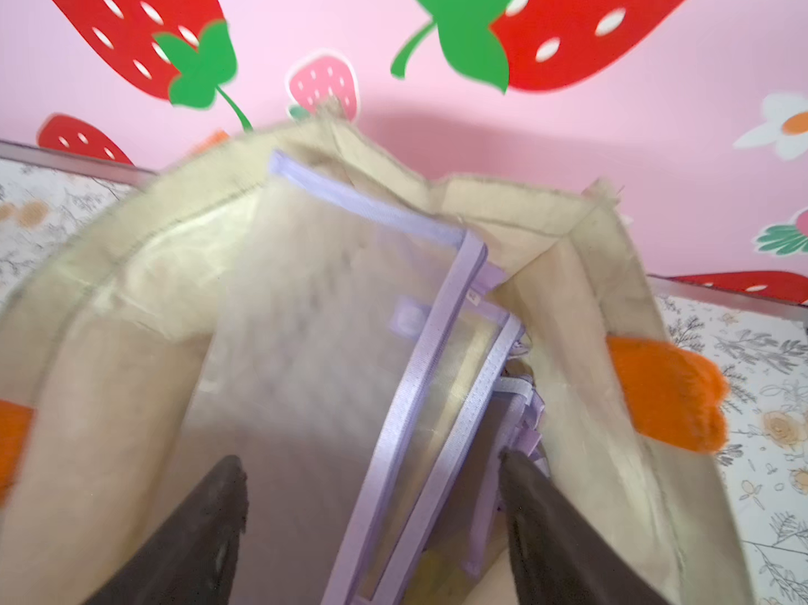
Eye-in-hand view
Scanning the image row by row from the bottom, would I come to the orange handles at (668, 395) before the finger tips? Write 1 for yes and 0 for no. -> 0
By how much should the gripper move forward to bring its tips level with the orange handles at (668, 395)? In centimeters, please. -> 4 cm
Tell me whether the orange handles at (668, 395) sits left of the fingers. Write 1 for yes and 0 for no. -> 0
